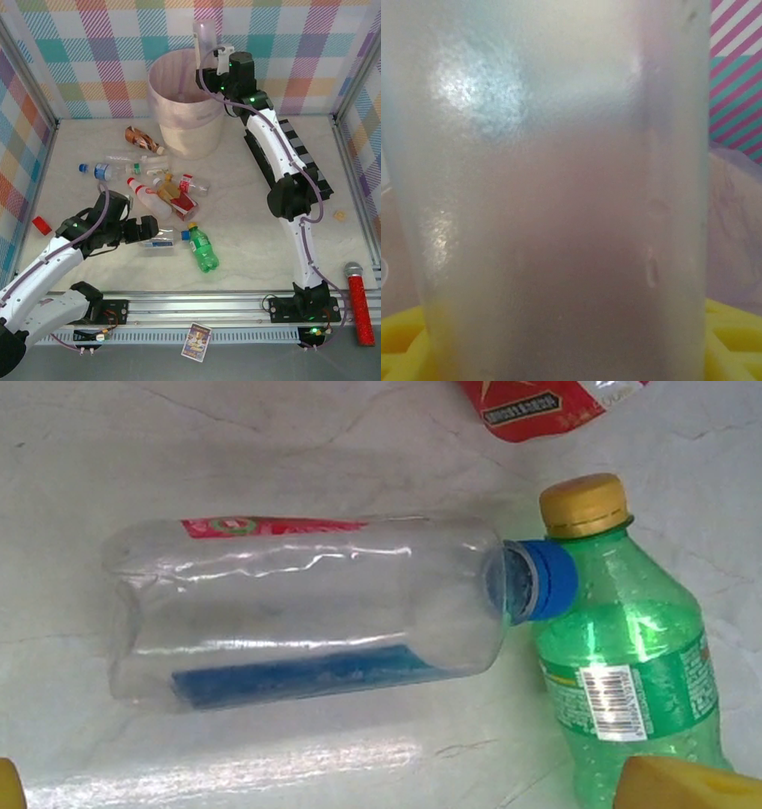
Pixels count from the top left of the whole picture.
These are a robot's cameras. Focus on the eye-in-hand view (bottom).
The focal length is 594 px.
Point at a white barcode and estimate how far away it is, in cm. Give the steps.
Location: (615, 699)
Opposite edges: (590, 709), (637, 698)
Apparent span = √((637 - 590)² + (709 - 698)²) = 48 px
Actual span ≈ 1.7 cm
Distance = focal length × actual span / apparent span = 594 × 1.7 / 48 = 21.0 cm
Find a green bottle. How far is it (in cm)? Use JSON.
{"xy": [624, 655], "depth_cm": 21.2}
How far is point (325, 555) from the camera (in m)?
0.161
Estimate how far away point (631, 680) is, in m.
0.212
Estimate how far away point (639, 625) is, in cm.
21.1
